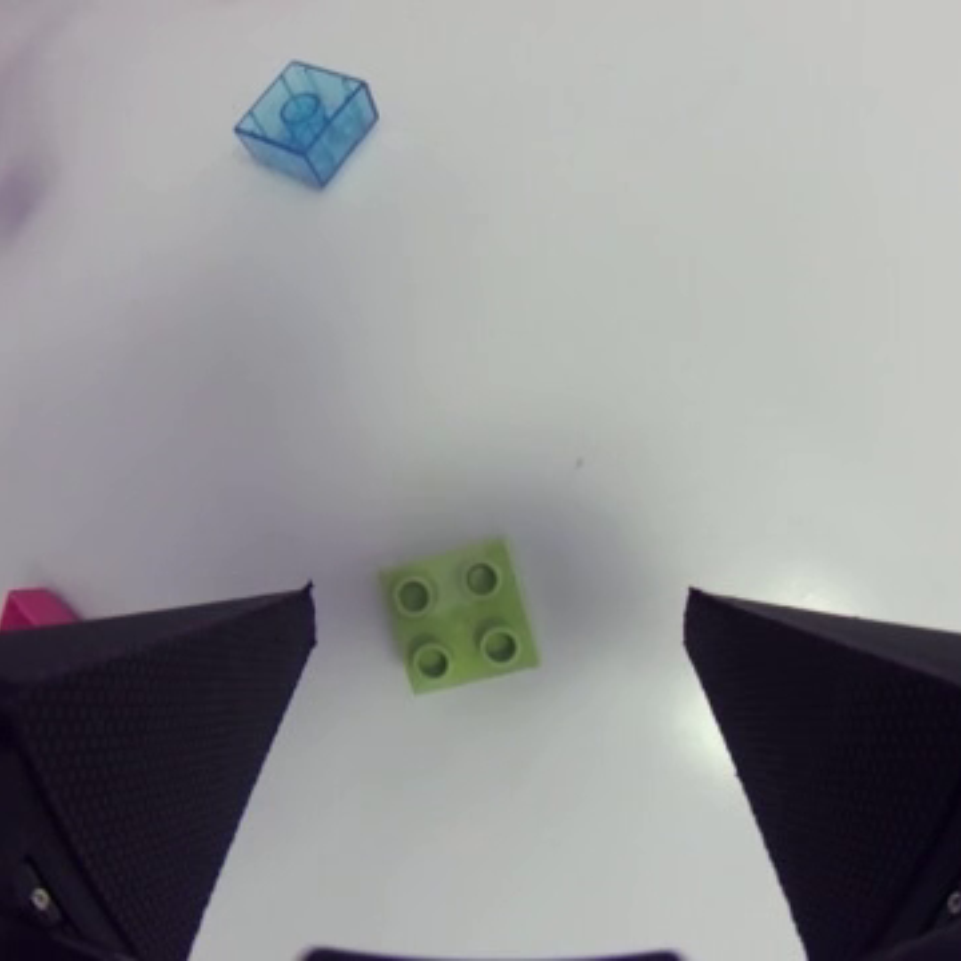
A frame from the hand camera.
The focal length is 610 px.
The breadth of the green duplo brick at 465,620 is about three centimetres.
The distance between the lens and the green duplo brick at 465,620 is fourteen centimetres.
